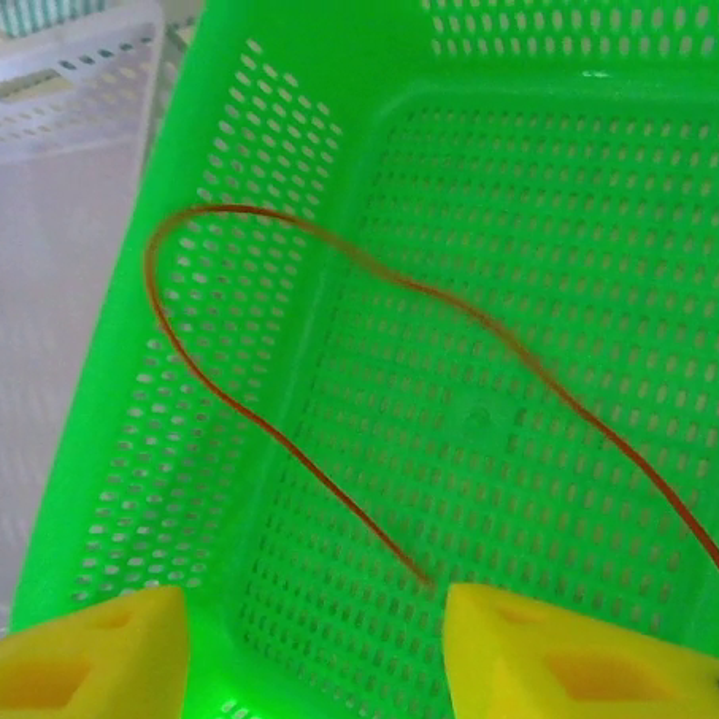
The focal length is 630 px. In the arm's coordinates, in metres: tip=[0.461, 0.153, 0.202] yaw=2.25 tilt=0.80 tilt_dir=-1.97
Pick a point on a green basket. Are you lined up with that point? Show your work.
Green basket: at (264, 159)
Where the gripper would land if lowered vertically: (512, 559)
Error right in the image ≈ -0.080 m
Error up in the image ≈ 0.171 m
Image right, in the arm's axes = (cos(yaw), sin(yaw)) = (cos(2.25), sin(2.25)) = (-0.628, 0.778)
Image up, in the arm's axes = (-sin(yaw), cos(yaw)) = (-0.778, -0.628)
Move = error right · image right + error up · image up = -0.080 · (-0.628, 0.778) + 0.171 · (-0.778, -0.628) = (-0.083, -0.170) m
Goal = tip + move = (0.461, 0.153) + (-0.083, -0.170) = (0.378, -0.017) m
Length of the move = √((-0.083)² + (-0.170)²) = 0.189 m
Lined up (within 0.02 m)? 0.189 ≥ 0.02, so no
